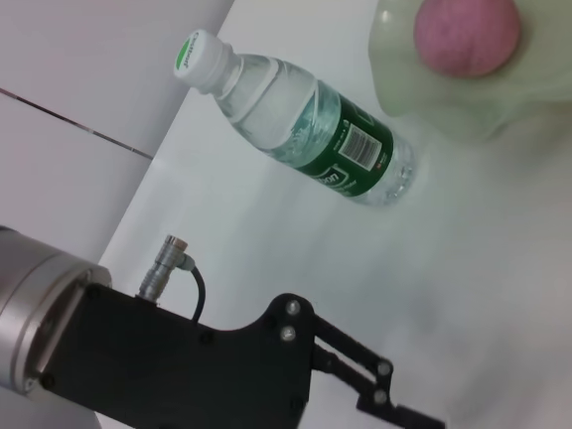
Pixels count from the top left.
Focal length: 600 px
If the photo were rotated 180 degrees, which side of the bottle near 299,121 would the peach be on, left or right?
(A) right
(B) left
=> (B)
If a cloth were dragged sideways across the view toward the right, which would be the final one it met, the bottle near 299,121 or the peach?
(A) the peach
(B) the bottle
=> (A)
